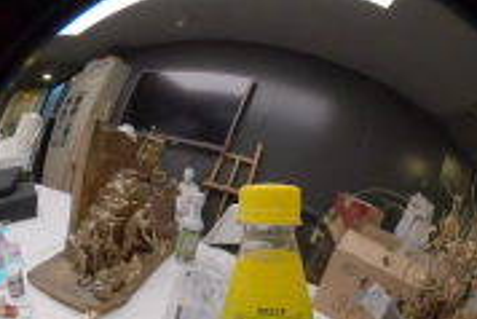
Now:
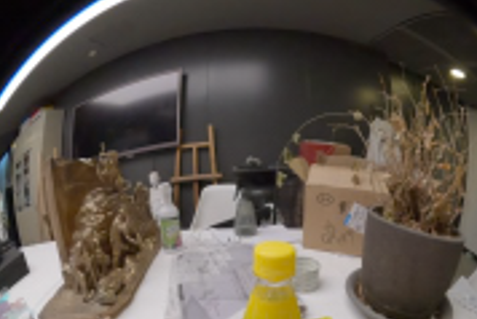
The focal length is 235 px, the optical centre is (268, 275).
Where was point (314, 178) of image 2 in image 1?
[346, 244]
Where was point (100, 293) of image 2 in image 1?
[96, 285]
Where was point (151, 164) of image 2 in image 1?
[190, 159]
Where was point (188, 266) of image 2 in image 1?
[194, 288]
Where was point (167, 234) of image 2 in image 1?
[183, 244]
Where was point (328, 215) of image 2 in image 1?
[346, 285]
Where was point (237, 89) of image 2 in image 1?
[298, 119]
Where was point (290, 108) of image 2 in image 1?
[341, 156]
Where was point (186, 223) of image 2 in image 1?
[202, 230]
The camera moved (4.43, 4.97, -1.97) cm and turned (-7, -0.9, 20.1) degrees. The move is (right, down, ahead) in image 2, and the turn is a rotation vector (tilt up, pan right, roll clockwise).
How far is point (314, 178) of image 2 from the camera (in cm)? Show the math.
Same point in image 1: (346, 244)
Lens distortion: too large to triangulate
Depth by eye ≈ 67.8 cm
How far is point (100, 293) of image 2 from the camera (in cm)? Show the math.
Same point in image 1: (96, 285)
Lens distortion: too large to triangulate
Depth by eye ≈ 40.9 cm
